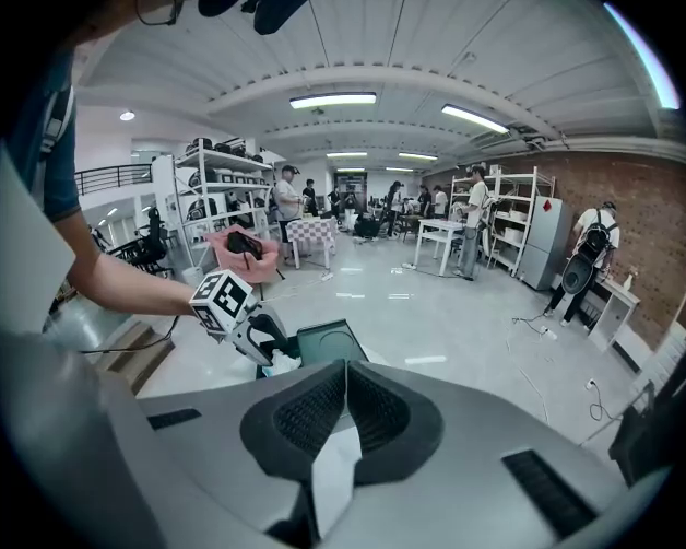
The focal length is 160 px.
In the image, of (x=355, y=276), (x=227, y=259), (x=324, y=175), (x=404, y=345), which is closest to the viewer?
(x=404, y=345)

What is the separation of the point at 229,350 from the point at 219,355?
176mm

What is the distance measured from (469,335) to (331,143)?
351.23 inches

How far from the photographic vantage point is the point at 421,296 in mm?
2997

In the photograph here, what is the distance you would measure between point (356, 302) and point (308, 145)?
26.165ft

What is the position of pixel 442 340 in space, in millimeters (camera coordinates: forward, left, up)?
(1976, -1385, -914)

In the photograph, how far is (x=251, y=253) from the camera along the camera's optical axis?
3.27 m

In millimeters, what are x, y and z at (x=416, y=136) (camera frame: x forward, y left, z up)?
(5326, -3036, 5765)

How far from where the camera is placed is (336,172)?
8.27m

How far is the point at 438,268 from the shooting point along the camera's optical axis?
164.84 inches

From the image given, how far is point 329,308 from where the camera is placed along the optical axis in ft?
9.12

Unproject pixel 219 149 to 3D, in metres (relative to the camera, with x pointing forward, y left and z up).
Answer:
(2.840, 2.974, 3.016)

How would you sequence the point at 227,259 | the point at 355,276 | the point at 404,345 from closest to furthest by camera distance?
1. the point at 404,345
2. the point at 227,259
3. the point at 355,276

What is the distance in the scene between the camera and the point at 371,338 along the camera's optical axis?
84.36 inches

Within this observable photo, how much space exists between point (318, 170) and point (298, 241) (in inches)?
251.08

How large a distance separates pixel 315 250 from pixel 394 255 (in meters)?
2.81

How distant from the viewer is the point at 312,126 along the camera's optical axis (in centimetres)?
494.3

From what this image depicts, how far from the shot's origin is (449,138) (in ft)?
15.76

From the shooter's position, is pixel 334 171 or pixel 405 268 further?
pixel 334 171

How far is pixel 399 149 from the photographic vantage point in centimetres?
718.9

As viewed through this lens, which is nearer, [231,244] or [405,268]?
[231,244]

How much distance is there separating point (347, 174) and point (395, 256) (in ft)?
19.55

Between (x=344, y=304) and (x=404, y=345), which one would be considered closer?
(x=404, y=345)
